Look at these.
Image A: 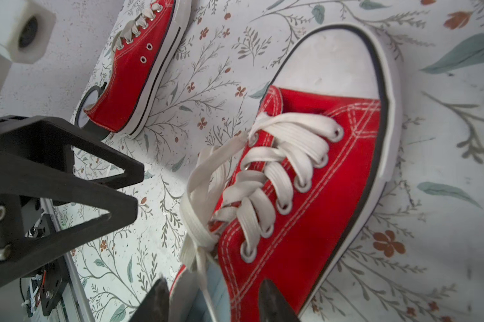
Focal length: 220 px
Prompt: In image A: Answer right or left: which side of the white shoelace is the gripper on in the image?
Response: right

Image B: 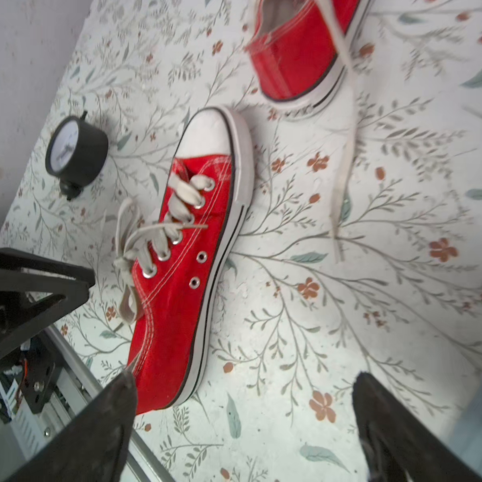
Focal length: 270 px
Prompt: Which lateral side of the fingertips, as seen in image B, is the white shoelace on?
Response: left

